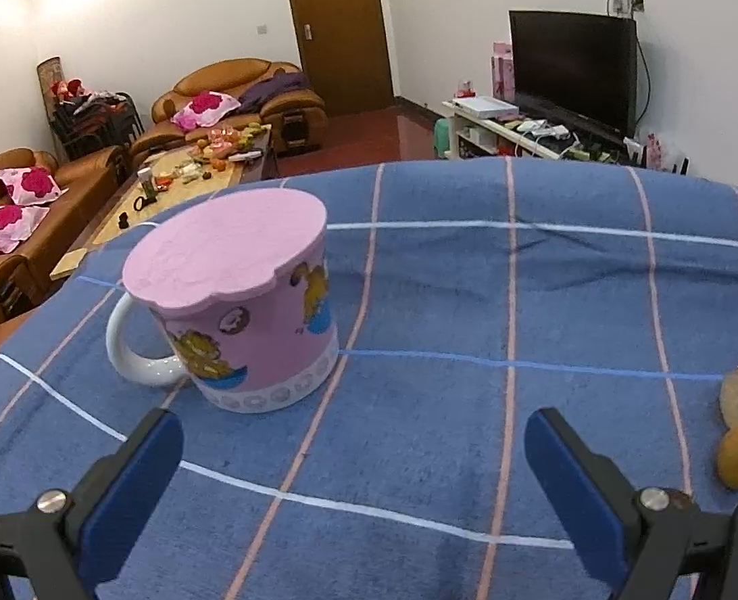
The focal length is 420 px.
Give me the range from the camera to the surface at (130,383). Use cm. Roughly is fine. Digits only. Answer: 21
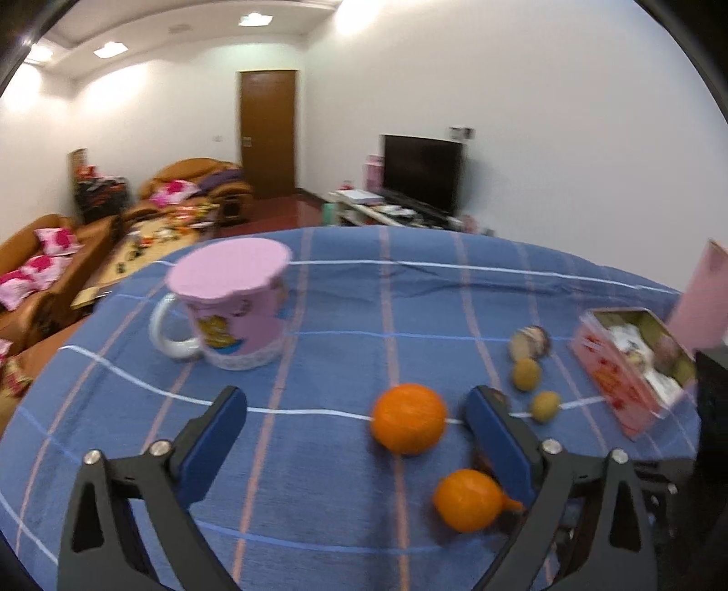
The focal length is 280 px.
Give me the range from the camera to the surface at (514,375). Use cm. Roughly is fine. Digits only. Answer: 21
